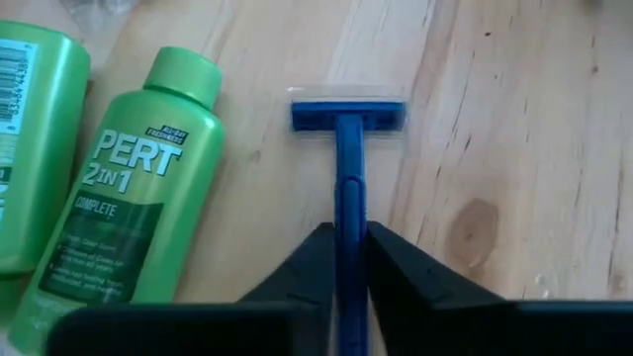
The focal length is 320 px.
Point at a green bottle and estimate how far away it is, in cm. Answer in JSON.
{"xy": [115, 255], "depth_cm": 8.7}
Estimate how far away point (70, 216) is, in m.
0.09
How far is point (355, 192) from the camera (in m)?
0.10
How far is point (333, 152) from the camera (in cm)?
11.7
